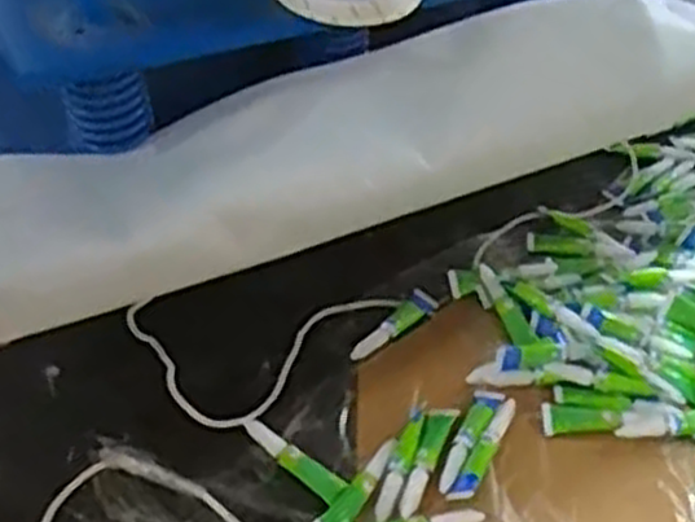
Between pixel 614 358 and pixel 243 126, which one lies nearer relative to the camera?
pixel 243 126

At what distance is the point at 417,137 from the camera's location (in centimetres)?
58.5

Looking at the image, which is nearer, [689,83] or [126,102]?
[126,102]

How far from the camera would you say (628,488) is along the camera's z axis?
1.990 ft

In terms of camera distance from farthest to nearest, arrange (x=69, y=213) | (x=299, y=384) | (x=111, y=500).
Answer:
1. (x=299, y=384)
2. (x=111, y=500)
3. (x=69, y=213)

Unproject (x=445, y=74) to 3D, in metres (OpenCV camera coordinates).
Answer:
(0.059, -0.112, 0.586)

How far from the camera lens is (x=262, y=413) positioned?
0.636 metres

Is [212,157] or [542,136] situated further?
[542,136]

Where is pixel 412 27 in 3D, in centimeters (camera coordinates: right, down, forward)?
(4.0, -14.6, 61.2)

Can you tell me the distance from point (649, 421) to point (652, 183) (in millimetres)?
254

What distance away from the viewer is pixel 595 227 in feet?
2.533

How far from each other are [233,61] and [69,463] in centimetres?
25.9

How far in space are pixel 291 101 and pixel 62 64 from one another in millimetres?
127

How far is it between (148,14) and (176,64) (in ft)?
0.103

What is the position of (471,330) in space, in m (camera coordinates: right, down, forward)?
(0.087, 0.049, 0.688)

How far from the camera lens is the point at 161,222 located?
52.9cm

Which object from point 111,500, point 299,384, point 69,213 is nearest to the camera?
point 69,213

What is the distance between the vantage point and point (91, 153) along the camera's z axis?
1.831 ft

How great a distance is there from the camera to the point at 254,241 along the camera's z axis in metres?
0.549

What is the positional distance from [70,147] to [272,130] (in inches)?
4.48

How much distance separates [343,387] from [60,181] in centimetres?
23.0

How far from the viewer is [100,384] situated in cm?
64.1

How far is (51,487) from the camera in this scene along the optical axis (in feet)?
1.951
